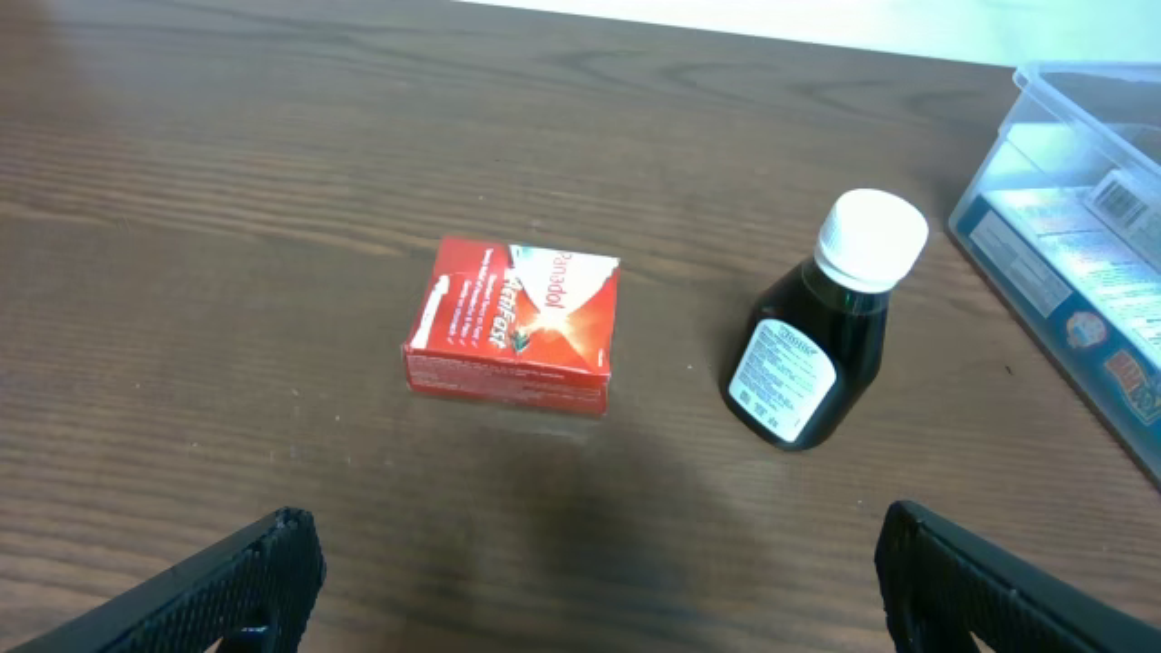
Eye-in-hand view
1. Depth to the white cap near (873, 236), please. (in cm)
18.3 centimetres
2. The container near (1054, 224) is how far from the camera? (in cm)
30.7 centimetres
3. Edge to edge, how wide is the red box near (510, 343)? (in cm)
8.0 centimetres
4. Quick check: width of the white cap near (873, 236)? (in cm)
3.0 centimetres
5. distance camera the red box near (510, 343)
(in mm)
242 millimetres
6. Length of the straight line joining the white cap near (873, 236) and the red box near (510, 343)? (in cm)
13.9 centimetres
